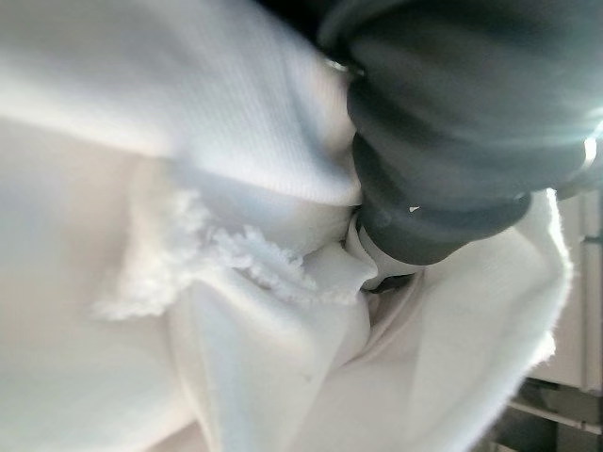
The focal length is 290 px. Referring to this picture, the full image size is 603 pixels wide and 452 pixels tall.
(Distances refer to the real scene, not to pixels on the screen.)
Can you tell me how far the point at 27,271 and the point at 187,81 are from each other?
0.190 feet

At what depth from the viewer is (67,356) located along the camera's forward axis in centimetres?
7.2

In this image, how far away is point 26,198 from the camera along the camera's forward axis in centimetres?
6.3

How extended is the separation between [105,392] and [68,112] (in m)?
0.07

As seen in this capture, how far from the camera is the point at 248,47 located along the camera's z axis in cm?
6.0

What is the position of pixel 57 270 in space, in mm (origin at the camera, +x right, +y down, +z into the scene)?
(-62, 7, 71)

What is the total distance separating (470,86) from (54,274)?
0.10 m

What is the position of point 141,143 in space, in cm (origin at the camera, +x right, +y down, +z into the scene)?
(-3.7, -2.2, 6.4)

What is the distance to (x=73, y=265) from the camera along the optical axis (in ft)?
0.24

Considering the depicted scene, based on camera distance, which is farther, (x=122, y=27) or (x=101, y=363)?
(x=101, y=363)

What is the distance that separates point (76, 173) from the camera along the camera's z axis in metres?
0.07

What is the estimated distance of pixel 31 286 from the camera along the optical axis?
6.9 cm

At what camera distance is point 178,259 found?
2.91 inches

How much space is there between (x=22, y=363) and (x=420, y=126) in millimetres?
107

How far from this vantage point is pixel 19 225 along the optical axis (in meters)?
0.06

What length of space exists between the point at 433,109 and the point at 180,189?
2.35 inches

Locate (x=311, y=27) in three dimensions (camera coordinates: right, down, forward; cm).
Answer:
(0.1, -4.7, 6.3)

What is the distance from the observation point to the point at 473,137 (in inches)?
2.48
